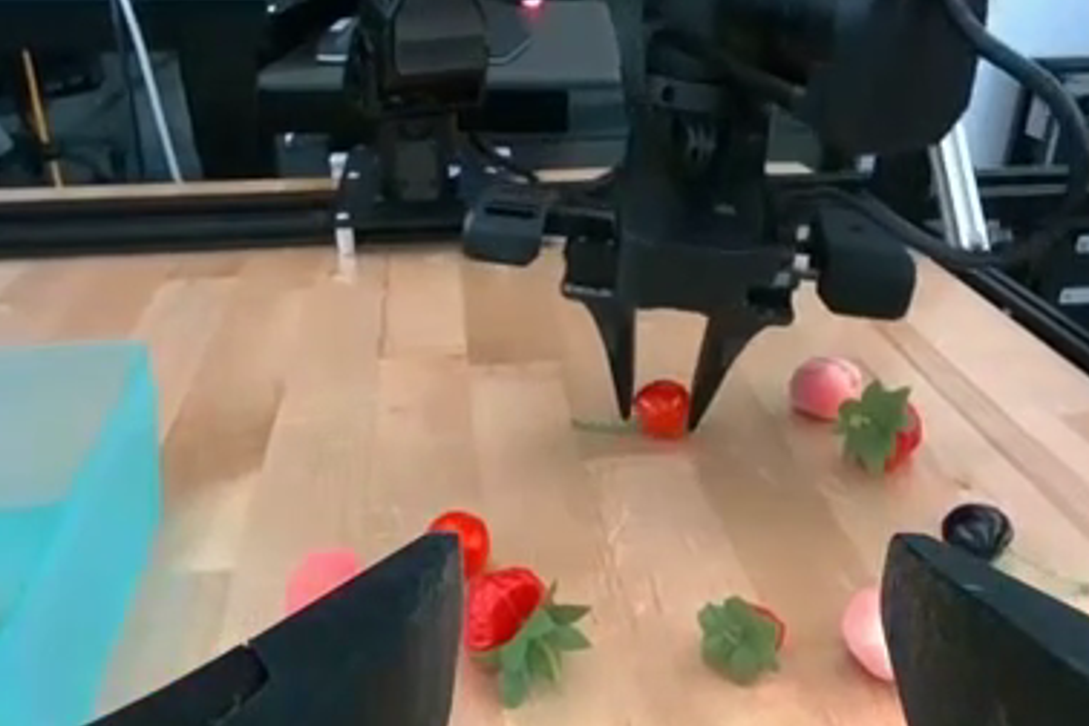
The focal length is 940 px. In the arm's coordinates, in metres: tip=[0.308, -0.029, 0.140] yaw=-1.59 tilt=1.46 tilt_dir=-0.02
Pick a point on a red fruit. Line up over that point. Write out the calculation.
Red fruit: at (505, 592)
Going straight down, the gripper lands: below the picture
Gap right in the picture ≈ -0.037 m
Gap up in the picture ≈ 0.148 m
Picture right, in the arm's axes = (cos(yaw), sin(yaw)) = (cos(-1.59), sin(-1.59)) = (-0.019, -1.000)
Picture up, in the arm's axes = (-sin(yaw), cos(yaw)) = (1.000, -0.019)
Move = gap right * picture right + gap up * picture up = -0.037 * (-0.019, -1.000) + 0.148 * (1.000, -0.019) = (0.149, 0.034) m
Goal = tip + move = (0.308, -0.029) + (0.149, 0.034) = (0.457, 0.005) m
Length of the move = sqrt(0.149^2 + 0.034^2) = 0.153 m
Lined up to begin with (within 0.02 m)? 0.153 >= 0.02, so no
